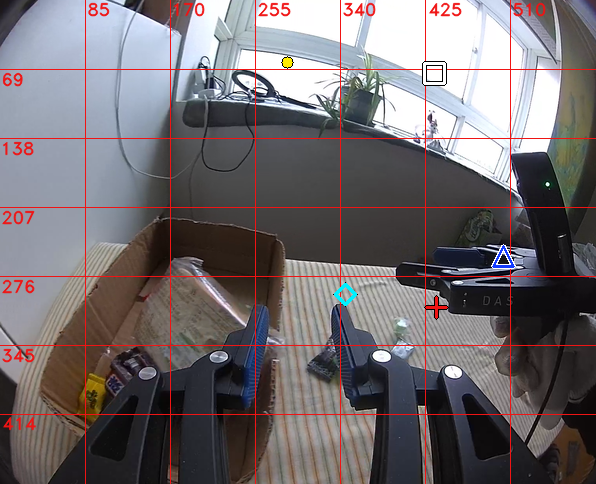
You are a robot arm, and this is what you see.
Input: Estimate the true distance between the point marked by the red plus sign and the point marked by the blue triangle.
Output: A string stretched from the point marked by the red plus sign to the point marked by the blue triangle would measure 0.196 metres.
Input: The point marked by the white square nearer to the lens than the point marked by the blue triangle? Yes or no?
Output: no
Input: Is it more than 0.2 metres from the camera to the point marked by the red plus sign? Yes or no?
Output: yes
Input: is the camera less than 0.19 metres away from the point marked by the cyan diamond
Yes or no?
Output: no
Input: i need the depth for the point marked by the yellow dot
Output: The z-distance from the camera to the point marked by the yellow dot is 1.077 metres.
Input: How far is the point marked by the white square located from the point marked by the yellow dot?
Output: The distance from the point marked by the white square to the point marked by the yellow dot is 0.991 metres.
